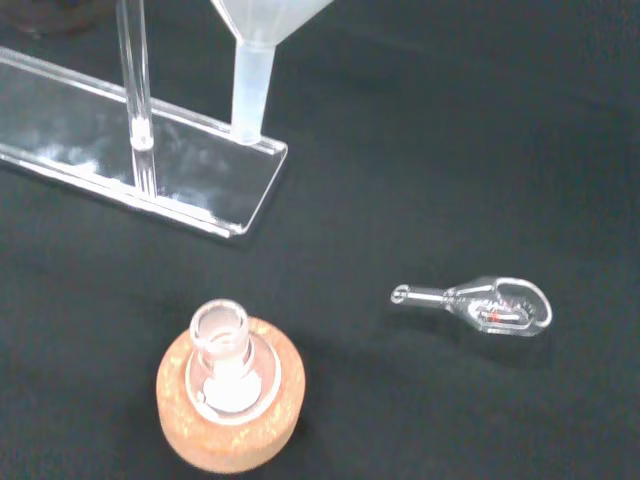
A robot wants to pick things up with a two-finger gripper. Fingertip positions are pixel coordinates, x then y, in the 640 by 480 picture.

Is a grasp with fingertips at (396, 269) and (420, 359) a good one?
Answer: No

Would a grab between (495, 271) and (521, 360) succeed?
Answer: Yes

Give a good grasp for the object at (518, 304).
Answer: [[462, 275], [472, 342]]

